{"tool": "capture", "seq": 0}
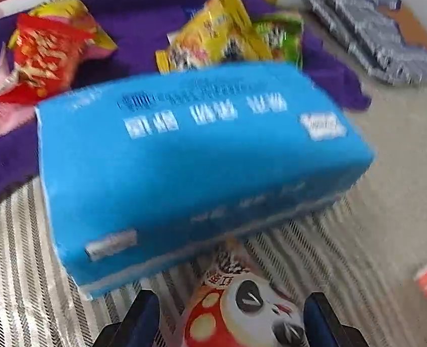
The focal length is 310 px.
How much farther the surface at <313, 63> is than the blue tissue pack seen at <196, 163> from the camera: 14.1 centimeters.
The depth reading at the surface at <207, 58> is 19.8 centimeters.
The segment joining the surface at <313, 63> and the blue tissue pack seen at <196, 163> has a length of 19.6 centimeters.
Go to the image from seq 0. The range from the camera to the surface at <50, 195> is 10.2 centimeters.
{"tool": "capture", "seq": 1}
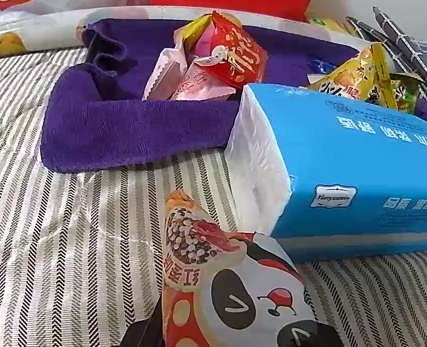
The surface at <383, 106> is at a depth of 24.3 centimeters.
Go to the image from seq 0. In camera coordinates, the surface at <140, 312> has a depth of 9.2 centimeters.
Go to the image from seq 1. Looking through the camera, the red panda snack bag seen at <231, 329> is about 7.0 centimeters away.
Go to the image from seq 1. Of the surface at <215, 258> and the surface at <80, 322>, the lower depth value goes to the surface at <215, 258>.
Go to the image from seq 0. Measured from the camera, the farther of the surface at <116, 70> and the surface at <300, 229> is the surface at <116, 70>.
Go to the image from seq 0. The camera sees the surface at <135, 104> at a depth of 13.2 centimeters.
